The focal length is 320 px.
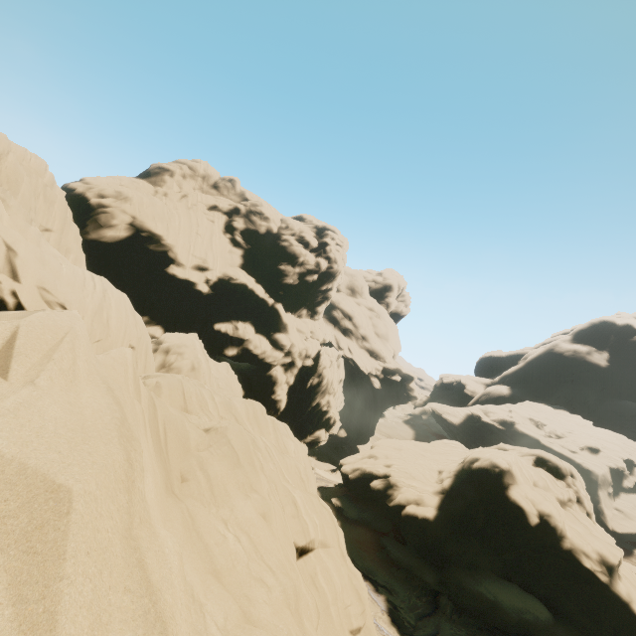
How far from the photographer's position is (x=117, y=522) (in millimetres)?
1777

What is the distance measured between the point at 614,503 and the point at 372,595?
48204mm

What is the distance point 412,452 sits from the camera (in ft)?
133

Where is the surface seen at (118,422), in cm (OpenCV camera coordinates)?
(-148, 78, 237)

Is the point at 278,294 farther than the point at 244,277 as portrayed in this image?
Yes

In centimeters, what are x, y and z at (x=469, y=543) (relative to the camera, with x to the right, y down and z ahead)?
(1287, 1912, 2702)

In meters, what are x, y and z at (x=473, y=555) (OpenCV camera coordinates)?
(12.94, 19.73, 26.47)

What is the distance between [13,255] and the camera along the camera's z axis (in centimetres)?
1436

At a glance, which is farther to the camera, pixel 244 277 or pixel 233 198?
pixel 233 198

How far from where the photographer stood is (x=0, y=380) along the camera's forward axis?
2117 millimetres

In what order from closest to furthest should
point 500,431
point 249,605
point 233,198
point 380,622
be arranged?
point 249,605
point 380,622
point 233,198
point 500,431

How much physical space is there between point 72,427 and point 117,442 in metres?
0.31

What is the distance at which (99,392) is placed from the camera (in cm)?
272

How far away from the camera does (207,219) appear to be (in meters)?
44.9

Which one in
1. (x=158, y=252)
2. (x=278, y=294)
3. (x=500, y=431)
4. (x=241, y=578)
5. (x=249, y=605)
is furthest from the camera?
(x=500, y=431)

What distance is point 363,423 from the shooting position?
63.1m

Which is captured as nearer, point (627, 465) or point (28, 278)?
point (28, 278)

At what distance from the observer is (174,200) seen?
4309cm

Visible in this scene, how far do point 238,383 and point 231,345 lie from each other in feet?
16.3

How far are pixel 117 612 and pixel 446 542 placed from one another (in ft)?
108

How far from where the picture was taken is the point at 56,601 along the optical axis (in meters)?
1.22

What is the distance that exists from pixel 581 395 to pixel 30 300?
104 m

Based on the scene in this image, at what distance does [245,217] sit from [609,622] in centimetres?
5589
